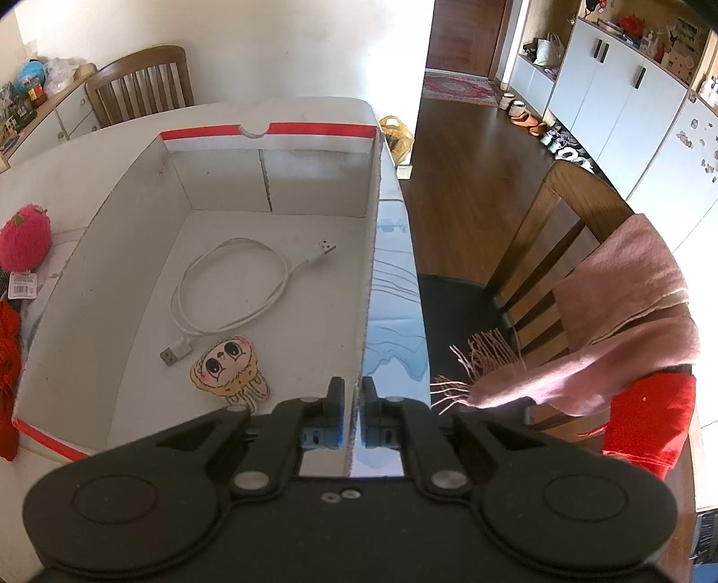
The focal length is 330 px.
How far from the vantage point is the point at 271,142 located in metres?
0.257

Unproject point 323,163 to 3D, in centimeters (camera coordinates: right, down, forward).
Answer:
(-2.5, -12.6, 27.4)

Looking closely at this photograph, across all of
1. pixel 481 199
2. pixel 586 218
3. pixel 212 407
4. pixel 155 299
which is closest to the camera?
pixel 212 407

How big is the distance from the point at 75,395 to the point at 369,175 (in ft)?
0.966

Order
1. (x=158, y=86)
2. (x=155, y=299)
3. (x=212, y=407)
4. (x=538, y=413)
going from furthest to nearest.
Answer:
(x=158, y=86) > (x=538, y=413) > (x=155, y=299) > (x=212, y=407)

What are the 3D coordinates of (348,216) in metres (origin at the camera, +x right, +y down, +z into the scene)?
(-0.004, -0.091, 0.331)

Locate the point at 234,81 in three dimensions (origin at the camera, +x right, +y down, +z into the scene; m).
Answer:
(-0.447, -0.859, 1.005)

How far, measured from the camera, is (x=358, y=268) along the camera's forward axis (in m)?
0.300

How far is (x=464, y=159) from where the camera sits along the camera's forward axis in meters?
1.653

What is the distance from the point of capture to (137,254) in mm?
255

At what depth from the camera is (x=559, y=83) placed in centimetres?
158.8

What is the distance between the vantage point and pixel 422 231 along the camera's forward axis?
1350mm

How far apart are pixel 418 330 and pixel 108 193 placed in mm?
460

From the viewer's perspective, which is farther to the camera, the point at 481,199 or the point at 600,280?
the point at 481,199

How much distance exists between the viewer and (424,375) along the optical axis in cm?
26.0

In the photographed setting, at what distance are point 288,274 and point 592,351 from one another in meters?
0.386

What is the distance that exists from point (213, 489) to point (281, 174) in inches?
11.31

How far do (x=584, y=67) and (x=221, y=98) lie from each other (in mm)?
2099

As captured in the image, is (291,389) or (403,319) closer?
(291,389)

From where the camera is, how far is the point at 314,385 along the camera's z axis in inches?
9.68

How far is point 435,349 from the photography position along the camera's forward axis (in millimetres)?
616

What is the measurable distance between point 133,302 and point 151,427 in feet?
0.368

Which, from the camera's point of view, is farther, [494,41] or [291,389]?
[494,41]
